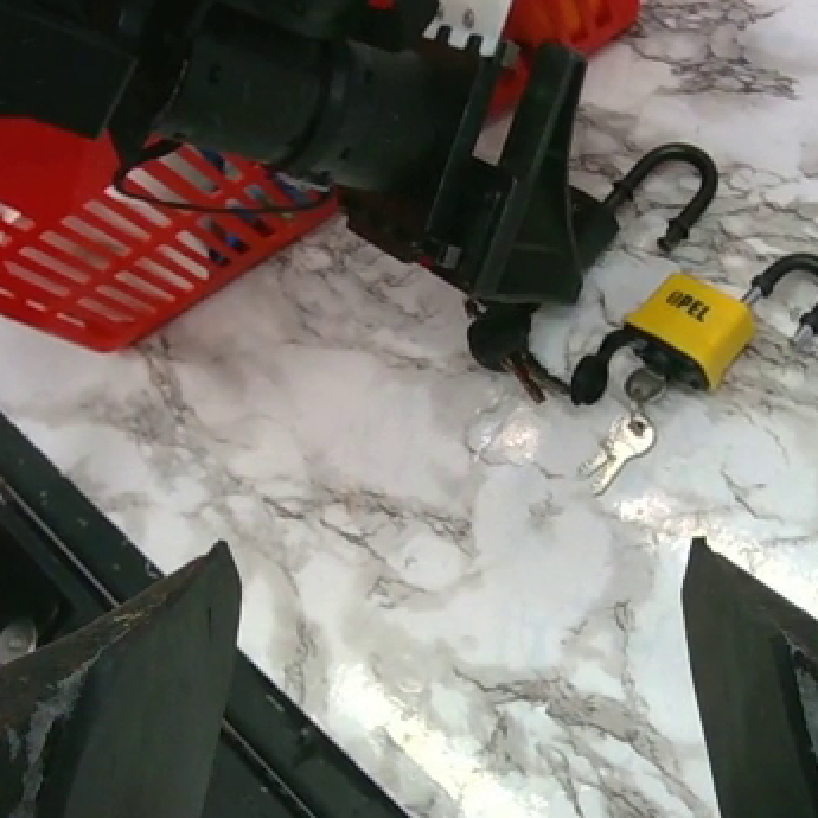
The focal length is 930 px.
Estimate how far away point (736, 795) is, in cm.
11.9
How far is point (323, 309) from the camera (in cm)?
52.5
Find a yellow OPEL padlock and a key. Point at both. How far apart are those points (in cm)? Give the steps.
Yellow OPEL padlock: pixel (693, 328), depth: about 39.3 cm
Key: pixel (629, 439), depth: about 41.7 cm
Difference in the image plane: about 5.2 cm
Depth difference = 41.7 - 39.3 = 2.4 cm
Total distance = sqrt(difference in the image plane^2 + depth difference^2) = sqrt(5.2^2 + 2.4^2) = 5.7 cm
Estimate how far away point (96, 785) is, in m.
0.096
